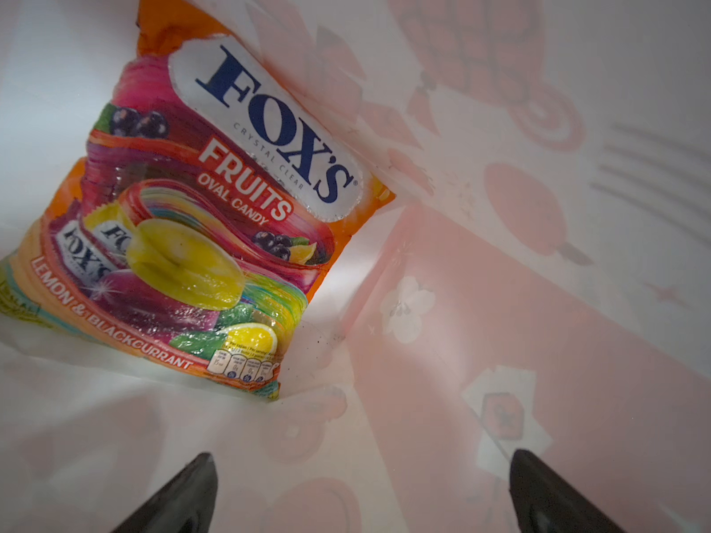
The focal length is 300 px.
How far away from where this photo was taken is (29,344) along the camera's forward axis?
146 millimetres

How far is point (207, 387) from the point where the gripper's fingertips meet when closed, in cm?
11.5

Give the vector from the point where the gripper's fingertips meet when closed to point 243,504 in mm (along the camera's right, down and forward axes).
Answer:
(-58, 55, 55)

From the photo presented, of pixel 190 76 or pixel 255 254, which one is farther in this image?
pixel 255 254

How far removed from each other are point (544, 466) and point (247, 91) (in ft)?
0.55

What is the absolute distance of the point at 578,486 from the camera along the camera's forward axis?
129 millimetres

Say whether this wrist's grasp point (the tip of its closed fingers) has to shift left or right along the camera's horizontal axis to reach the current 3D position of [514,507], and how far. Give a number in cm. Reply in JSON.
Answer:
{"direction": "right", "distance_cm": 4.6}

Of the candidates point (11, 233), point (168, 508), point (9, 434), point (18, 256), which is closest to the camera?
point (168, 508)

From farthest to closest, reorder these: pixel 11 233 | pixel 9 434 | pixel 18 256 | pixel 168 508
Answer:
1. pixel 11 233
2. pixel 18 256
3. pixel 9 434
4. pixel 168 508

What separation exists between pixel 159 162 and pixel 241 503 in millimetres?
157

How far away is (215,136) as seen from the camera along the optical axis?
13.8 cm

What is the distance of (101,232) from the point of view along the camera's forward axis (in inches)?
5.54

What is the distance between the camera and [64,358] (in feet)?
0.49

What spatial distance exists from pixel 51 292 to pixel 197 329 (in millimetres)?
66

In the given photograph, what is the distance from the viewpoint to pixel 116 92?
0.13 m

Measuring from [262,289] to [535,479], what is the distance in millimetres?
143

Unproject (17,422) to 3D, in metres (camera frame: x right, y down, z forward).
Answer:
(-0.148, 0.064, 0.129)

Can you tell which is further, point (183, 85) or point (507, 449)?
point (507, 449)

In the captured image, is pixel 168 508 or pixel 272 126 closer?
pixel 168 508

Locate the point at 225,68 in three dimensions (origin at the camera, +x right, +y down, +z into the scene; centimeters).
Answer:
(-5.5, -7.7, 13.5)

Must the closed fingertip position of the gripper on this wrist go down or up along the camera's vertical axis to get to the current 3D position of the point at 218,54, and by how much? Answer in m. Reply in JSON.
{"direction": "up", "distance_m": 0.140}

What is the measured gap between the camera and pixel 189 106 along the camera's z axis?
0.13 metres

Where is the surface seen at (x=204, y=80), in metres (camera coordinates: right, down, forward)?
(-0.063, -0.072, 0.133)

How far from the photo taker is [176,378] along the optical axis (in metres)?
0.16

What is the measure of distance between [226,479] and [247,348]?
0.203 ft

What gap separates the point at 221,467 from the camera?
14.9 centimetres

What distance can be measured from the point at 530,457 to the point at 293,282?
0.13 metres
